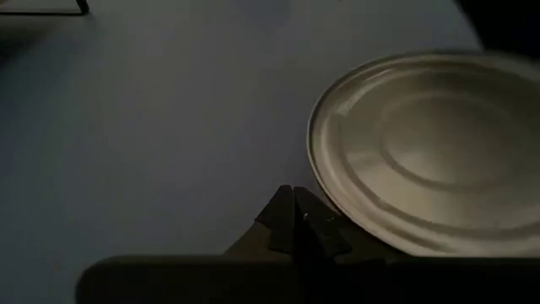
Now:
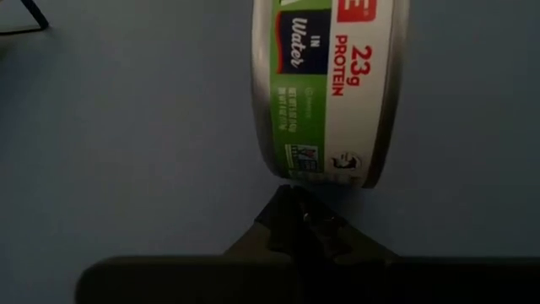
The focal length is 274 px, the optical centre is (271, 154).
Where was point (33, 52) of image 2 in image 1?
[69, 42]
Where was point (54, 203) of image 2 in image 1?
[93, 208]
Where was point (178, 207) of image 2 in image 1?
[233, 229]
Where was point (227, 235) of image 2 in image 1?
hidden
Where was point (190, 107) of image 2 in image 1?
[240, 119]
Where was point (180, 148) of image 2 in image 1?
[231, 162]
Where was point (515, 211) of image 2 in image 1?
out of view
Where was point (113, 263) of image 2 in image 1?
on the gripper
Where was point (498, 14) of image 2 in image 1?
out of view
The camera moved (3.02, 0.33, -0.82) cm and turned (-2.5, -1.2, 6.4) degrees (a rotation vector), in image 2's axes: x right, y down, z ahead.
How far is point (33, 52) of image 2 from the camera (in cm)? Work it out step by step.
Match in image 1: (69, 42)
Lens distortion: small
Without the rotation = (69, 42) rotated by (2.5, 1.2, -6.4) degrees = (63, 53)
Parallax in x = 63 − 33 = 30 px
Pixels from centre = 63 − 271 = -208 px
Depth = (focal length × move right − pixels from centre × move ahead) ÷ parallax = (274 × 3.02 − (-208) × (-0.82)) ÷ 30 = (827.48 − 170.56) ÷ 30 = 656.92 ÷ 30 = 21.9 cm
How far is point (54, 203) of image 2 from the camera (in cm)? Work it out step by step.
Match in image 1: (93, 208)
Lens distortion: small
Without the rotation = (93, 208) rotated by (2.5, 1.2, -6.4) degrees = (109, 214)
Parallax in x = 109 − 54 = 55 px
Pixels from centre = 109 − 271 = -162 px
Depth = (focal length × move right − pixels from centre × move ahead) ÷ parallax = (274 × 3.02 − (-162) × (-0.82)) ÷ 55 = (827.48 − 132.84) ÷ 55 = 694.64 ÷ 55 = 12.6 cm
